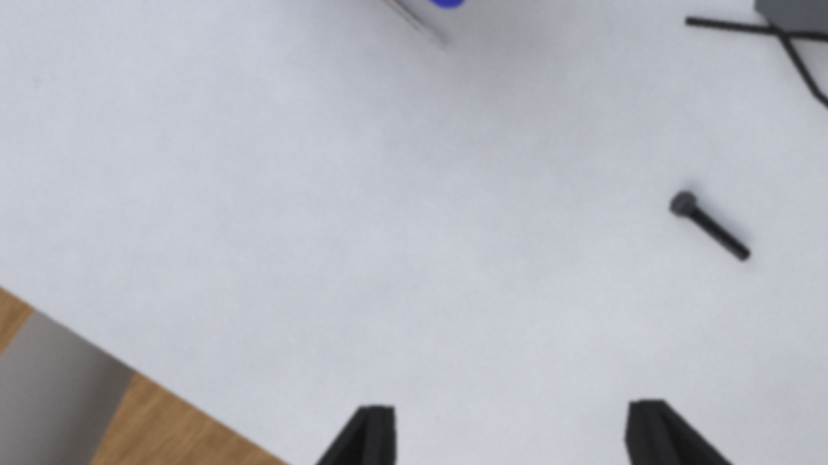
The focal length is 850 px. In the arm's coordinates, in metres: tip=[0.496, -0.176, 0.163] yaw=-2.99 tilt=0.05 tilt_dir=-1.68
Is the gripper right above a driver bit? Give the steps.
Driver bit: at (396, 4)
Going straight down, the gripper lands at: (463, 66)
Offset right in the picture ≈ -0.023 m
Offset up in the picture ≈ 0.022 m
Picture right, in the arm's axes = (cos(yaw), sin(yaw)) = (cos(-2.99), sin(-2.99)) = (-0.989, -0.151)
Picture up, in the arm's axes = (-sin(yaw), cos(yaw)) = (0.151, -0.989)
Move = offset right × picture right + offset up × picture up = -0.023 × (-0.989, -0.151) + 0.022 × (0.151, -0.989) = (0.026, -0.018) m
Goal = tip + move = (0.496, -0.176) + (0.026, -0.018) = (0.522, -0.194) m
Distance to move = √(0.026² + (-0.018)²) = 0.032 m
Lined up (within 0.02 m)? 0.032 ≥ 0.02, so no
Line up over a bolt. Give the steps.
Bolt: at (706, 223)
Going straight down, the gripper lands at: (463, 66)
Offset right in the picture ≈ 0.095 m
Offset up in the picture ≈ -0.062 m
Picture right, in the arm's axes = (cos(yaw), sin(yaw)) = (cos(-2.99), sin(-2.99)) = (-0.989, -0.151)
Picture up, in the arm's axes = (-sin(yaw), cos(yaw)) = (0.151, -0.989)
Move = offset right × picture right + offset up × picture up = 0.095 × (-0.989, -0.151) + (-0.062) × (0.151, -0.989) = (-0.103, 0.047) m
Goal = tip + move = (0.496, -0.176) + (-0.103, 0.047) = (0.393, -0.129) m
Distance to move = √((-0.103)² + 0.047²) = 0.113 m
Lined up before the move (within 0.02 m)? 0.113 ≥ 0.02, so no
